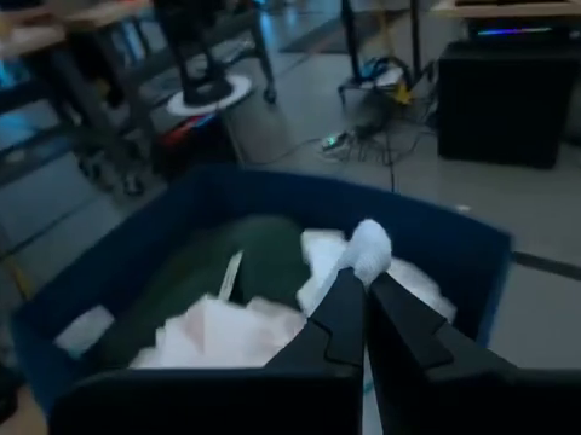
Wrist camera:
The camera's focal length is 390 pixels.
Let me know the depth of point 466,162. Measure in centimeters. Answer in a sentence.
Seen from the camera, point 466,162 lies at a depth of 213.1 cm.
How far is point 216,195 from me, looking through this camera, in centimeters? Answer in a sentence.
From the lens, point 216,195 is about 51.1 cm away.
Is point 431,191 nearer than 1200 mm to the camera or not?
No.
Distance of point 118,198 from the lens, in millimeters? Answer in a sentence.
The camera sees point 118,198 at a depth of 2603 mm.
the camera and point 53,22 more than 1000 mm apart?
Yes.
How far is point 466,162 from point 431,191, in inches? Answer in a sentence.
In the real scene, point 466,162 and point 431,191 are separated by 12.7 in, point to point.
